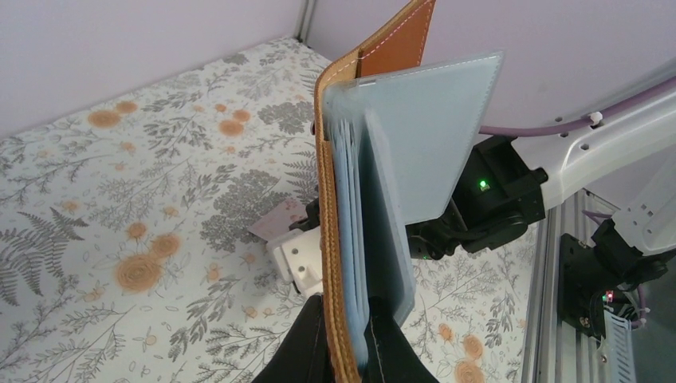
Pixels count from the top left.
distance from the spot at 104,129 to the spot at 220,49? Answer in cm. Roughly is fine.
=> Roughly 30 centimetres
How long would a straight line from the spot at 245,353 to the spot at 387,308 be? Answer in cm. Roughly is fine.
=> Roughly 33 centimetres
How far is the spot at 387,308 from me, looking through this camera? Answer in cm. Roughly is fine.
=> Roughly 8 centimetres
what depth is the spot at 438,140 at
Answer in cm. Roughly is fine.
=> Roughly 12 centimetres
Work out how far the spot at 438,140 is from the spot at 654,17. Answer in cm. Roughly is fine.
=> Roughly 74 centimetres
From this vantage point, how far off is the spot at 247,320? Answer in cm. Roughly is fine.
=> Roughly 38 centimetres
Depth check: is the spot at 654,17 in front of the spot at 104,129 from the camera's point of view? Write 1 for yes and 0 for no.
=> 0
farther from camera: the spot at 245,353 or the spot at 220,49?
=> The spot at 220,49
